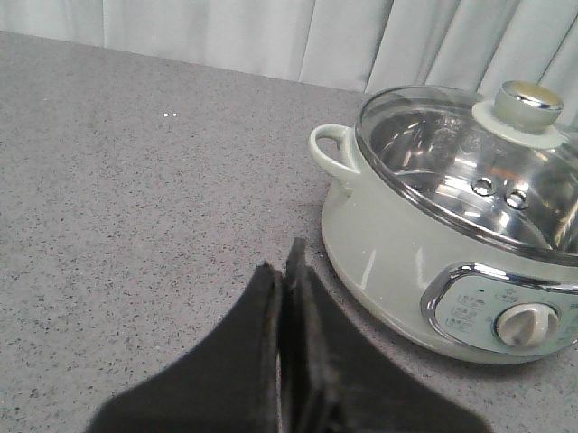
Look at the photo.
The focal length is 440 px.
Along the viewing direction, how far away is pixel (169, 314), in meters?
0.351 meters

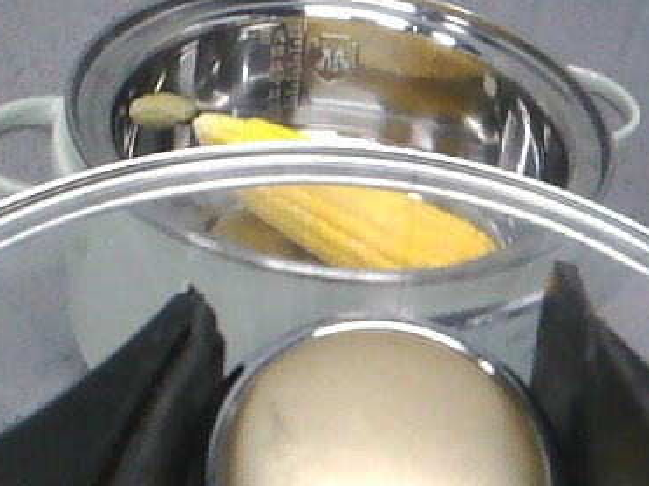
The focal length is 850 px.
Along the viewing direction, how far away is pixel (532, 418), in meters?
0.102 meters

